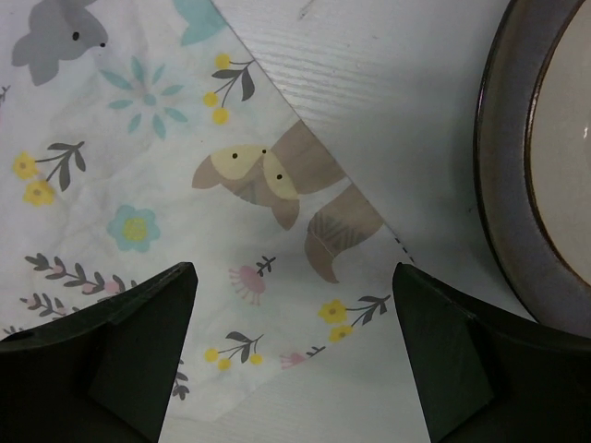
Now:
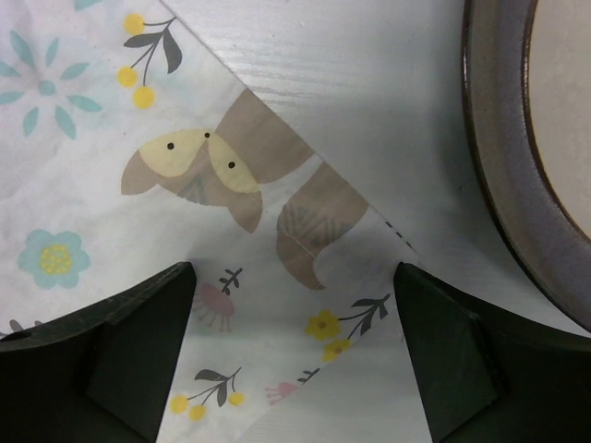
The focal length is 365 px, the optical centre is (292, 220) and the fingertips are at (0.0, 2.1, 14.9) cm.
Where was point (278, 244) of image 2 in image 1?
[306, 243]
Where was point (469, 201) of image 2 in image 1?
[473, 220]
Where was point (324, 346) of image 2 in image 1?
[331, 329]
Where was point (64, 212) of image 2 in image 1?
[146, 194]
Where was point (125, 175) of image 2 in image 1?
[196, 173]
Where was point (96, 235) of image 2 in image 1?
[167, 215]
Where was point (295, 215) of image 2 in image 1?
[324, 222]
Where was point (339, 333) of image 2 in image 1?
[345, 320]
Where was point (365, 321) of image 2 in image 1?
[367, 314]
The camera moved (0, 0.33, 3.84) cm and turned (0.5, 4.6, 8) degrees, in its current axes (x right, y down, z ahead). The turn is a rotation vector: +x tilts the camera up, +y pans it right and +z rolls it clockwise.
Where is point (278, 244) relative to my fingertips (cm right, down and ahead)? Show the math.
Match in image 1: (306, 243)
Lens distortion: small
Corrected for the turn = (306, 243) rotated by (-0.5, -4.6, -8) degrees = (280, 246)
Shift in x = 280 - 278 = 2 px, too small to triangulate
Depth ~ 14.8 cm
Right of the camera = (x - centre x) * depth / focal length = (278 - 292) * 14.8 / 365 = -0.6 cm
Down from the camera = (y - centre y) * depth / focal length = (244 - 220) * 14.8 / 365 = 1.0 cm
From the fingertips = (right, down, depth) - fingertips = (-0.6, 1.0, 14.8) - (0.0, 2.1, 14.9) = (-0.6, -1.1, -0.1) cm
Would closing now pinch that exact spot? maybe
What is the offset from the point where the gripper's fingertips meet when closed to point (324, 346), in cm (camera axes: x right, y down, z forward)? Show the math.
Match in image 1: (331, 329)
Lens distortion: small
Corrected for the turn = (331, 329) rotated by (-0.5, -4.6, -8) degrees = (317, 327)
Shift in y = 327 - 346 = -19 px
Pixels from centre = 327 - 220 = 107 px
Depth = (focal length * move down - pixels from centre * move ahead) / shift = (365 * 0.33 - 107 * 3.84) / (-19) = (120.45 - 410.88) / (-19) = -290.43 / (-19) = 15.3 cm
Right of the camera = (x - centre x) * depth / focal length = (324 - 292) * 15.3 / 365 = 1.3 cm
Down from the camera = (y - centre y) * depth / focal length = (346 - 220) * 15.3 / 365 = 5.3 cm
From the fingertips = (right, down, depth) - fingertips = (1.3, 5.3, 15.3) - (0.0, 2.1, 14.9) = (1.3, 3.2, 0.4) cm
Would closing now pinch that exact spot? no
